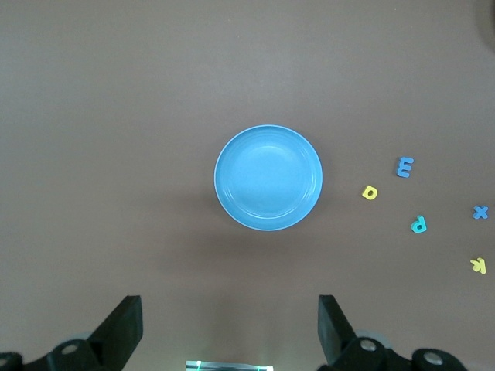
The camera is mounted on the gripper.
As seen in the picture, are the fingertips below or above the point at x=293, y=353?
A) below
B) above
B
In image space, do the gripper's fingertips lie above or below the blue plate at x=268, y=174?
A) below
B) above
A
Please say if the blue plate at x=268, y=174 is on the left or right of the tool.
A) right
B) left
A
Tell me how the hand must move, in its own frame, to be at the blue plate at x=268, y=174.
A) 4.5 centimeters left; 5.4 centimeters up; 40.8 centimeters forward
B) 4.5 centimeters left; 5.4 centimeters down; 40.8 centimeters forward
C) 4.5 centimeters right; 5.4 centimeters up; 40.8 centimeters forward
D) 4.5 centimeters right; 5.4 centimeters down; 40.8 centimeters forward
C
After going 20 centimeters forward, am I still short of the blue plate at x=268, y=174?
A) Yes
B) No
A
